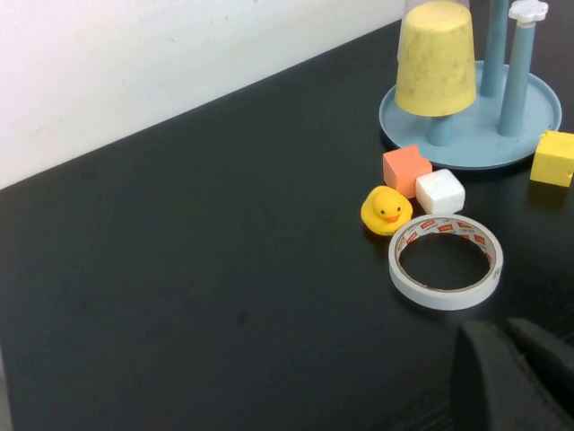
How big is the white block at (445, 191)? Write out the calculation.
Physical size ≈ 4.3 cm
Edge pixels: (416, 191), (464, 191)
Apparent size = 464 - 416 = 48 px
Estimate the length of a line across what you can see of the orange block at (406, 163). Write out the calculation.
Physical size ≈ 4.7 cm
Edge pixels: (391, 186), (417, 148)
Apparent size = √((417 - 391)² + (186 - 148)²) = 46 px
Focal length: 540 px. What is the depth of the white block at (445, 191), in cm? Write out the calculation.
Distance = focal length · physical size / apparent size = 540 · 4.3 / 48 = 48.4 cm
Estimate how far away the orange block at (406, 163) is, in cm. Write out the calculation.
Distance = focal length · physical size / apparent size = 540 · 4.7 / 46 = 55.2 cm
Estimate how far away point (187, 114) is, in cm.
68.5
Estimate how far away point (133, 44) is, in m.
0.630
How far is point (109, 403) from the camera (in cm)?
43.0
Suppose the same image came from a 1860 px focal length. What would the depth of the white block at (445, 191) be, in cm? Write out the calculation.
Distance = focal length · physical size / apparent size = 1860 · 4.3 / 48 = 166.6 cm
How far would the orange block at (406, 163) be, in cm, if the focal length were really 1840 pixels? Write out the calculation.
Distance = focal length · physical size / apparent size = 1840 · 4.7 / 46 = 188.0 cm
